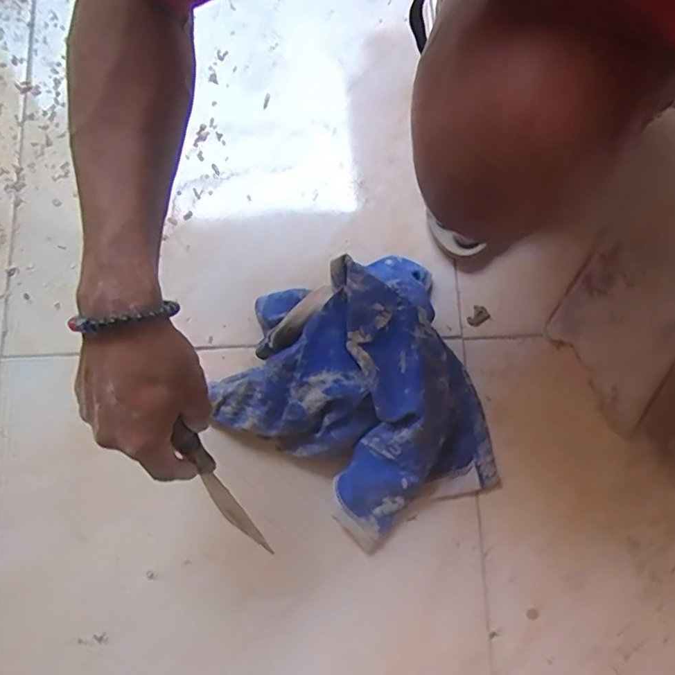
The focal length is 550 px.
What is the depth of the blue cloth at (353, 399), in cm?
54.1
